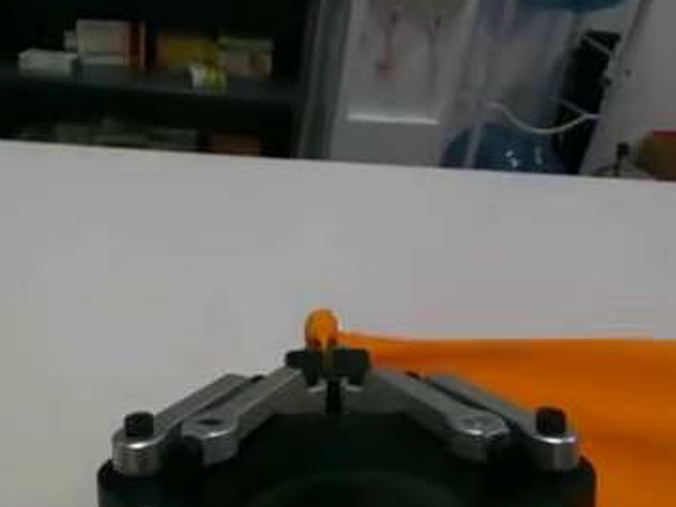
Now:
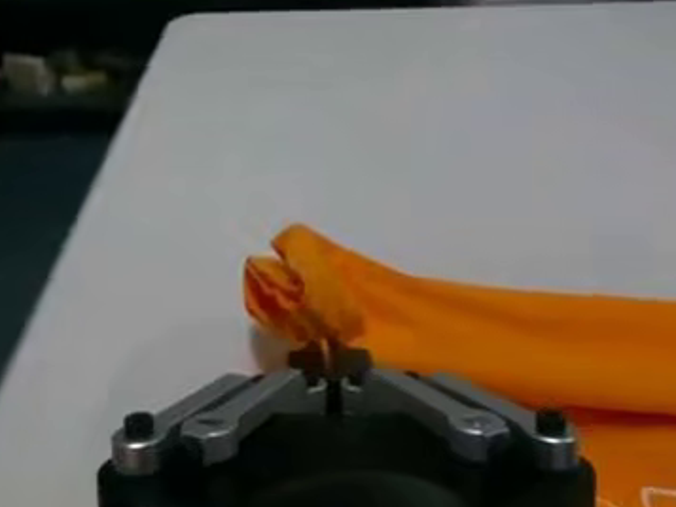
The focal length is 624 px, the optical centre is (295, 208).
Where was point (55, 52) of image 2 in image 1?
out of view
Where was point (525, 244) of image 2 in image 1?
out of view
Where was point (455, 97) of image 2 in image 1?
[223, 296]
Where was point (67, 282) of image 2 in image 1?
out of view
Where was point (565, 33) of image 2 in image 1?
[384, 204]
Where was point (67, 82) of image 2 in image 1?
out of view
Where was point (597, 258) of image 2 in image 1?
out of view
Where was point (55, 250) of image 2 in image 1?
out of view
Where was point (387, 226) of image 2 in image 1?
out of view
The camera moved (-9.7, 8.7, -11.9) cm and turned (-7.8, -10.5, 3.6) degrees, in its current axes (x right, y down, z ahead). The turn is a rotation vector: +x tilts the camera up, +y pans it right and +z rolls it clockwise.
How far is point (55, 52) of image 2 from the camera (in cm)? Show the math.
Match in image 1: out of view, so can't triangulate
Depth by eye ≈ 191.8 cm
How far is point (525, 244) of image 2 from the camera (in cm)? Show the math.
Match in image 1: out of view, so can't triangulate
Depth by eye ≈ 34.5 cm
